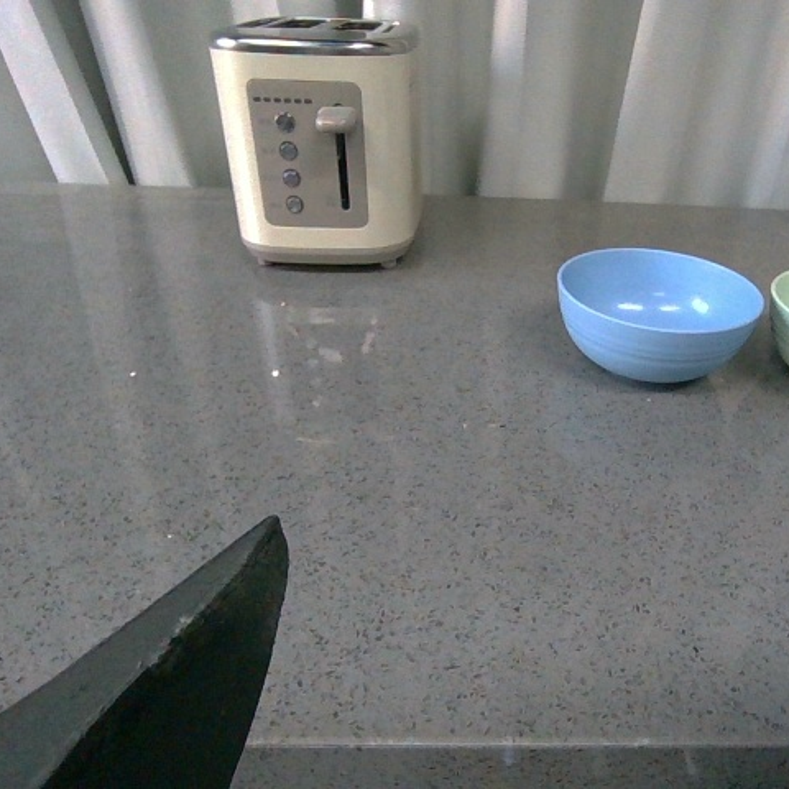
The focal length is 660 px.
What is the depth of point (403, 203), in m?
0.54
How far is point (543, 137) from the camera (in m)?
0.75
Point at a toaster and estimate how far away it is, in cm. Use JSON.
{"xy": [319, 107], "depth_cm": 48.1}
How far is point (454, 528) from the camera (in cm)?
31.1
